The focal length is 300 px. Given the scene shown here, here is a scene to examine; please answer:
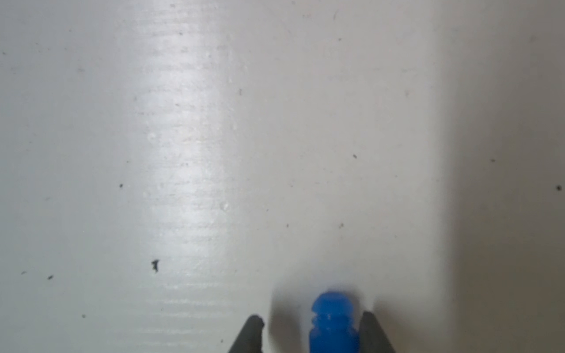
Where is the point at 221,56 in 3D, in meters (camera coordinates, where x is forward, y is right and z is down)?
(0.098, -0.019, -0.037)

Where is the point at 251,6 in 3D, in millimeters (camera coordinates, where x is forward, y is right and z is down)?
(95, -10, -51)

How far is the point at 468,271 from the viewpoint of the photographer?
0.100 m

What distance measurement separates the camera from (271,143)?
0.100 metres

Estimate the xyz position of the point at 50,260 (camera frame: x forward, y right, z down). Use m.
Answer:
(0.115, -0.083, 0.028)

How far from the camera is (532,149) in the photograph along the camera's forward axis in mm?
92

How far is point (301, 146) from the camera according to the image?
0.099m

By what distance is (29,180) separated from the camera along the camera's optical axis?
11.2 centimetres

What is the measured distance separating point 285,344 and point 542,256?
94 mm

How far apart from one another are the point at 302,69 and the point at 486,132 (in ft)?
0.208

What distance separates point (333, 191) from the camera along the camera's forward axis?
101 mm

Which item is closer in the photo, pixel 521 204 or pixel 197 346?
pixel 521 204

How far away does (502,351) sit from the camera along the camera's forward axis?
0.103 m

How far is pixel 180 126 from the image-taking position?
0.103 m

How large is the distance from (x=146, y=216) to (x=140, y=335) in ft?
0.139

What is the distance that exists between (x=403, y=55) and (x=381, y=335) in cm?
7.9

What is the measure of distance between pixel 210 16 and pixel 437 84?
77 millimetres

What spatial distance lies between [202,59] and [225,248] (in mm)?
61

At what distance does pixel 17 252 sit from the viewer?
0.380 ft
